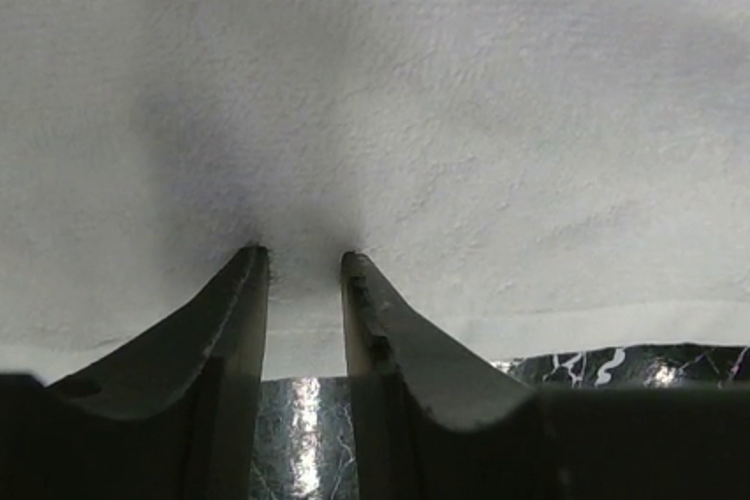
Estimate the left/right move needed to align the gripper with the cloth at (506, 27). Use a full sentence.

The lateral move that lines the hand up with the cloth at (506, 27) is 4.0 cm right.

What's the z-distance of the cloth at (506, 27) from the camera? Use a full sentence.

The cloth at (506, 27) appears at a camera distance of 13.3 cm.

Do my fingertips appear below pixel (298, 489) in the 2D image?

No.

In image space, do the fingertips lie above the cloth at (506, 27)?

No.

